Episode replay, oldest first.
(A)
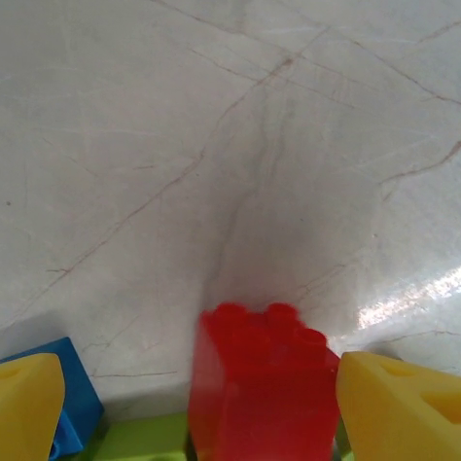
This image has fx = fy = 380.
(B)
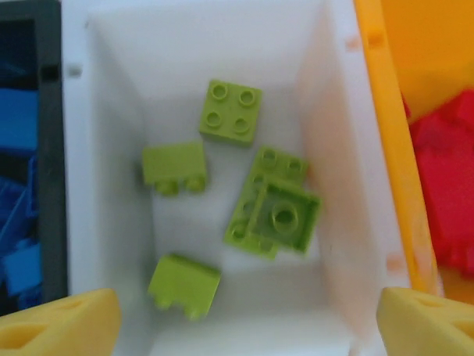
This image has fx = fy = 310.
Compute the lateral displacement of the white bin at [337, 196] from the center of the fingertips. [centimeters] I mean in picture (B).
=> 4.3 centimeters to the right, more or less.
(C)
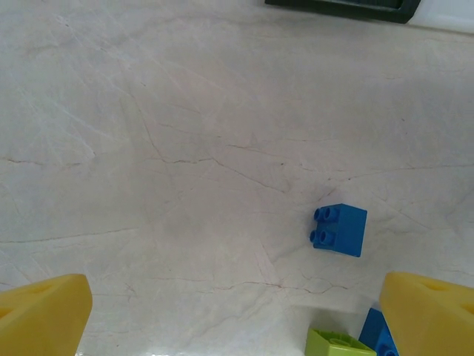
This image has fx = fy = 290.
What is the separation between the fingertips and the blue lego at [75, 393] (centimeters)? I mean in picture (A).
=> The gap is 5.8 centimeters.
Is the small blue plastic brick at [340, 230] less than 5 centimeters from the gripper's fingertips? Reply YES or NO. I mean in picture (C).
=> NO
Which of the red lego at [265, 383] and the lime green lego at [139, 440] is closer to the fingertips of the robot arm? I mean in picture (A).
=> The red lego sits closer.
